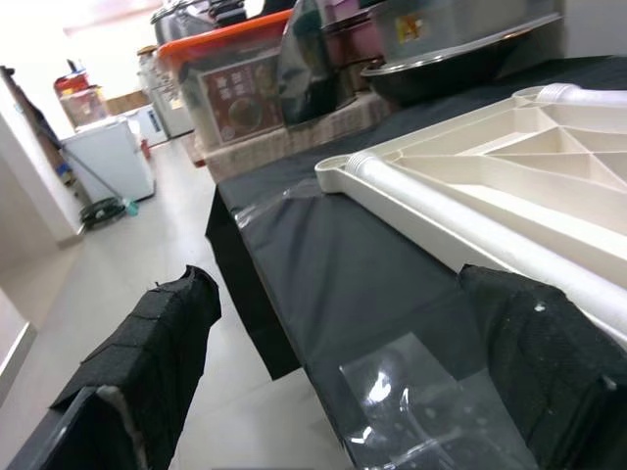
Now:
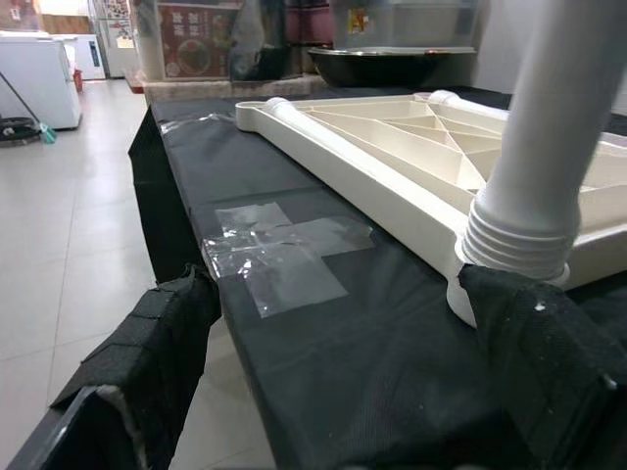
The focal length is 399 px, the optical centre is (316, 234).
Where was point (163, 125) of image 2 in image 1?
[237, 215]
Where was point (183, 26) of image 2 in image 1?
[229, 89]
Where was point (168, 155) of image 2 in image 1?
[253, 259]
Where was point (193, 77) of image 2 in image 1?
[249, 135]
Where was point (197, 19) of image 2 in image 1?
[240, 77]
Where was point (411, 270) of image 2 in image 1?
out of view
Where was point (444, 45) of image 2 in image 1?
[520, 22]
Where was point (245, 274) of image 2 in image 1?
out of view
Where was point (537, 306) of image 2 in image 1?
on the gripper
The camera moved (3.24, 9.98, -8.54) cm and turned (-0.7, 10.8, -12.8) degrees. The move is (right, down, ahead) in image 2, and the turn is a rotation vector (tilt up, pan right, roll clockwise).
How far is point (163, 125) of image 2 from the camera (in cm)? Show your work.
In image 1: (237, 215)
Lens distortion: small
With the camera's turn undone = (237, 215) rotated by (0.7, -10.8, 12.8) degrees = (163, 182)
Parallax in y = 182 - 125 = 57 px
Pixels from centre = 182 - 234 = -52 px
Depth = (focal length · move down - pixels from centre · move ahead) / parallax = (399 · 9.98 - (-52) · (-8.54)) / 57 = (3982.02 - 444.08) / 57 = 3537.94 / 57 = 62.1 cm
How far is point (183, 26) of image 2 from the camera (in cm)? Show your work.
In image 1: (229, 89)
Lens distortion: small
With the camera's turn undone = (229, 89) rotated by (0.7, -10.8, 12.8) degrees = (184, 50)
Parallax in y = 50 - 26 = 24 px
Pixels from centre = 50 - 234 = -184 px
Depth = (focal length · move down - pixels from centre · move ahead) / parallax = (399 · 9.98 - (-184) · (-8.54)) / 24 = (3982.02 - 1571.36) / 24 = 2410.66 / 24 = 100.4 cm
